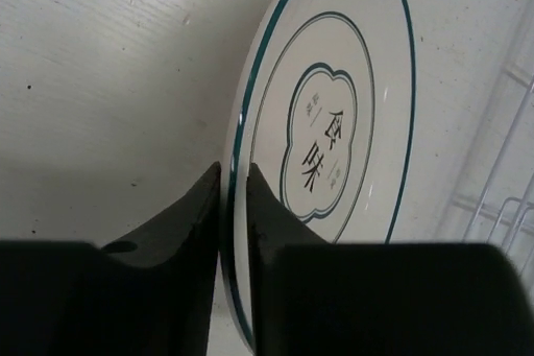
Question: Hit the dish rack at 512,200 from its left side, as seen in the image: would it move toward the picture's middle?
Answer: No

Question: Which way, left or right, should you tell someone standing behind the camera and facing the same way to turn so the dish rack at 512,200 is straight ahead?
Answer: Right

